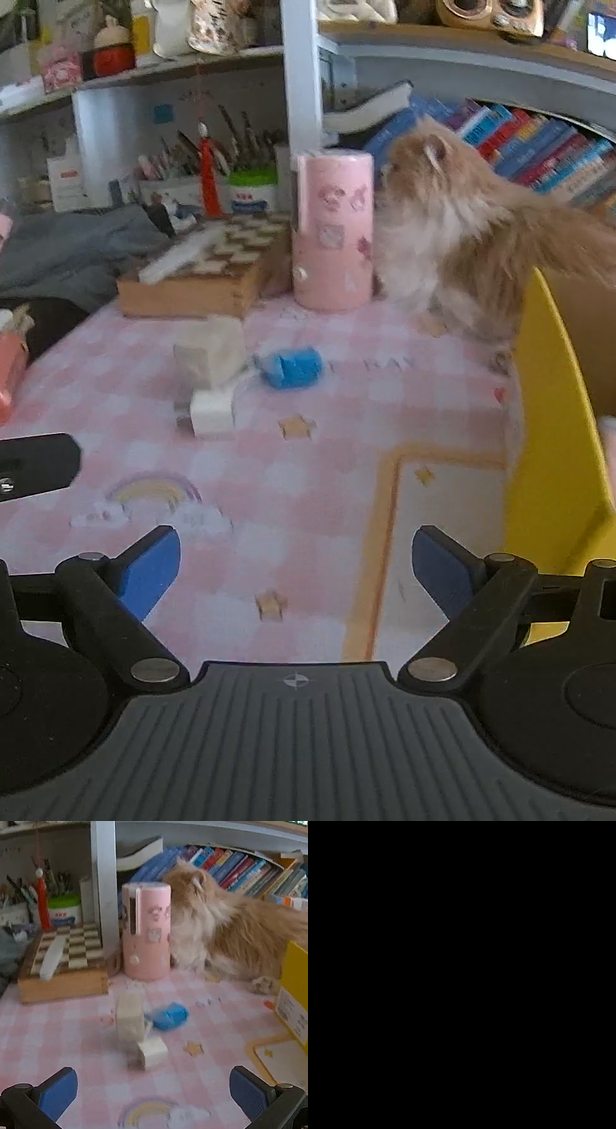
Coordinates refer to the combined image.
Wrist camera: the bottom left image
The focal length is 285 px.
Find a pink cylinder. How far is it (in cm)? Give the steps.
Pixel: (148, 929)
Edge pixels: (122, 932), (170, 932)
Apparent size = 170 - 122 = 48 px
Physical size ≈ 8.1 cm
Distance = focal length * physical size / apparent size = 285 * 8.1 / 48 = 48.1 cm
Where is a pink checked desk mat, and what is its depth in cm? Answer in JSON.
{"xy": [77, 1044], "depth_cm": 34.7}
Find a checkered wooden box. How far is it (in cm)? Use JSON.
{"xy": [65, 964], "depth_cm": 43.9}
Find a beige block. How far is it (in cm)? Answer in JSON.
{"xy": [130, 1017], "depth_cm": 30.6}
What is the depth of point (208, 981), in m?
0.491
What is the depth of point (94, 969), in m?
0.432
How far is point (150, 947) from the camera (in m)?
0.463
